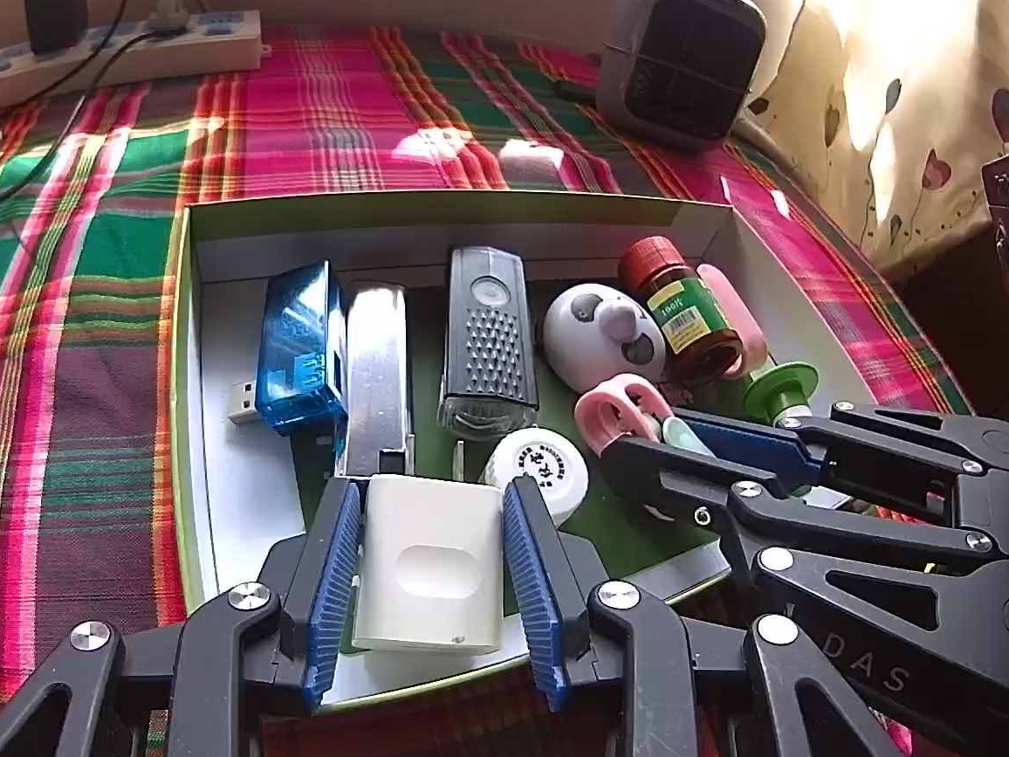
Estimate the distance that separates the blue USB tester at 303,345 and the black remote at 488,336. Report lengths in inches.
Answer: 2.1 in.
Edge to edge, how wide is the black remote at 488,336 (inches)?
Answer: 1.0 in.
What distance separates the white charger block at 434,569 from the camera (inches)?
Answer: 4.2 in.
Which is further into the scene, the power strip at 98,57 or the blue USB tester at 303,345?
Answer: The power strip.
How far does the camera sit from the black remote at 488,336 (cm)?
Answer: 15.8 cm.
